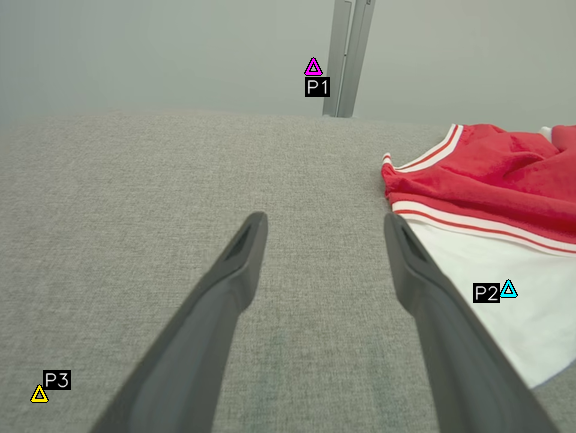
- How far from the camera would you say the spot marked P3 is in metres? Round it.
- 0.13 m
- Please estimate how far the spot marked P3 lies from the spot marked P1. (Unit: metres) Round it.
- 0.63 m
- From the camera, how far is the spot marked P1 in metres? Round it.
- 0.59 m
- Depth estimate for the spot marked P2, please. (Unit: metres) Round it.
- 0.16 m
